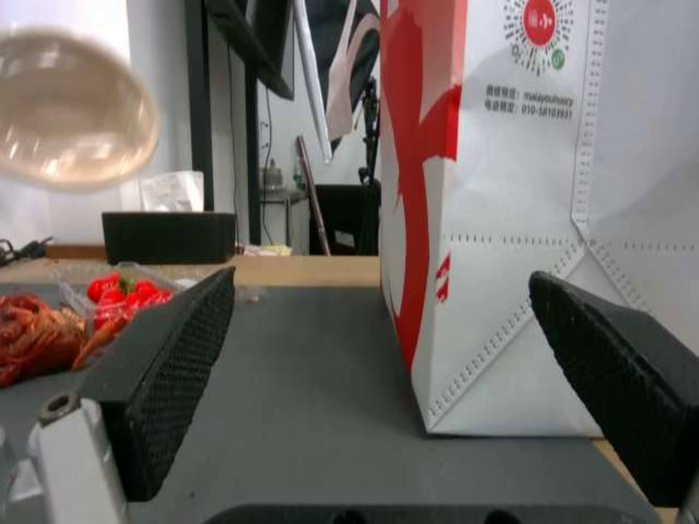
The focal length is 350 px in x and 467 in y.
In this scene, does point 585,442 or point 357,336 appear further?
point 357,336

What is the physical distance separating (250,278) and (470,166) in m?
0.503

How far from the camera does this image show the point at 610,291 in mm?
205

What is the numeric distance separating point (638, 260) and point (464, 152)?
4.49 inches

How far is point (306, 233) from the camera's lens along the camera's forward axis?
8.726 feet

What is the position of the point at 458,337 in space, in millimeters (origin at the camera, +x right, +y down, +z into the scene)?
(63, 34, 206)

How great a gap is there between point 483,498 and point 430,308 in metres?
0.080

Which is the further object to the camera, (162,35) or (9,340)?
(162,35)

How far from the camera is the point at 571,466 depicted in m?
0.195

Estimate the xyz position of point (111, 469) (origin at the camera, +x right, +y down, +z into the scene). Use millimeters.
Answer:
(-46, 30, 65)

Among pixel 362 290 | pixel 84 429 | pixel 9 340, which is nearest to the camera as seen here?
pixel 84 429

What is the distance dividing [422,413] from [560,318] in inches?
5.19

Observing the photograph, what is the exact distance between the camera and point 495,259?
0.661 feet

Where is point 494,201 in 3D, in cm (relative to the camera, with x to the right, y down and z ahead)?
(8.1, -2.5, 19.8)

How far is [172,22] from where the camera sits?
0.889m

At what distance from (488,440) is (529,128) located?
141mm

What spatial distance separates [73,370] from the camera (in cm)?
30.3

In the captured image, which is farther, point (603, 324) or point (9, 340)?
point (9, 340)

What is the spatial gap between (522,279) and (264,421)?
7.13 inches

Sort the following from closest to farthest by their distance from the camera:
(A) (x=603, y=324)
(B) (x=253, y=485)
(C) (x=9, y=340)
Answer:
(A) (x=603, y=324), (B) (x=253, y=485), (C) (x=9, y=340)

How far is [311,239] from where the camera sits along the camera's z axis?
2843 mm

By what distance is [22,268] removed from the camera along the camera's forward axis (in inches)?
25.05

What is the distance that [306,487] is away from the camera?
7.40 inches
